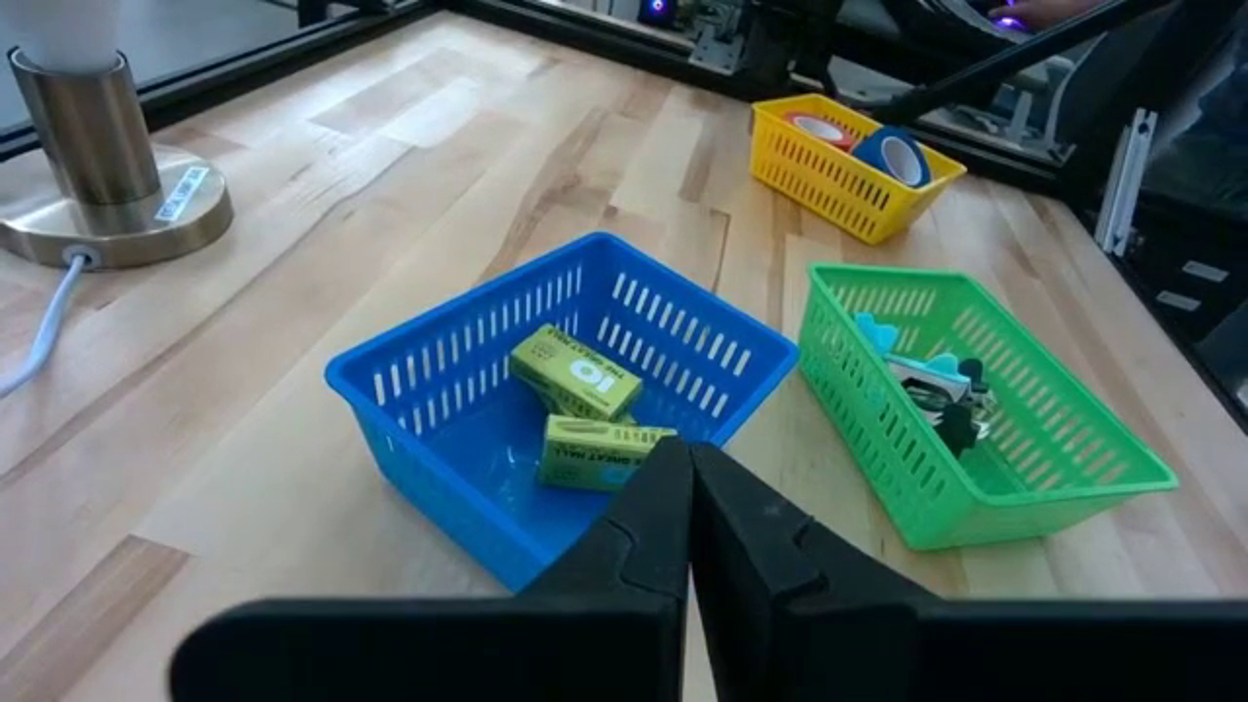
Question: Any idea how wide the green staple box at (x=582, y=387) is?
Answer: 3.2 centimeters

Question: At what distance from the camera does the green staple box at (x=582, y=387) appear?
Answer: 27.9 centimeters

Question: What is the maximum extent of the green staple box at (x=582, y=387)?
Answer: 5.6 centimeters

